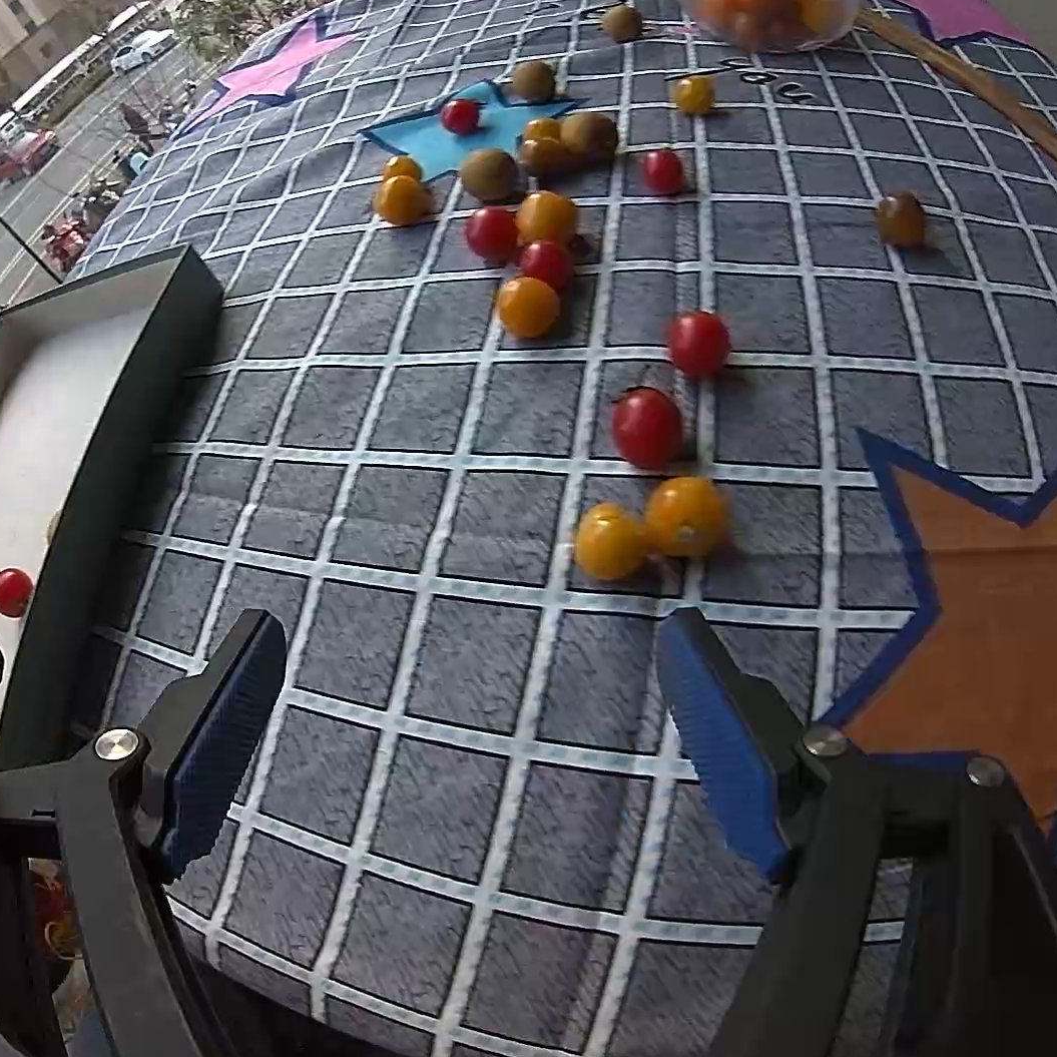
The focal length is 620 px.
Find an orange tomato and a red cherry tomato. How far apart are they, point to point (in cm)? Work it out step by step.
Orange tomato: pixel (686, 515), depth: about 15.2 cm
Red cherry tomato: pixel (697, 338), depth: about 17.9 cm
Gap in the image plane: about 5.4 cm
Depth gap = 17.9 - 15.2 = 2.7 cm
Total distance = sqrt(gap in the image plane^2 + depth gap^2) = sqrt(5.4^2 + 2.7^2) = 6.0 cm
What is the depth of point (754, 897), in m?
0.110
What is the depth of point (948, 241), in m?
0.183
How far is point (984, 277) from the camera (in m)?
0.170
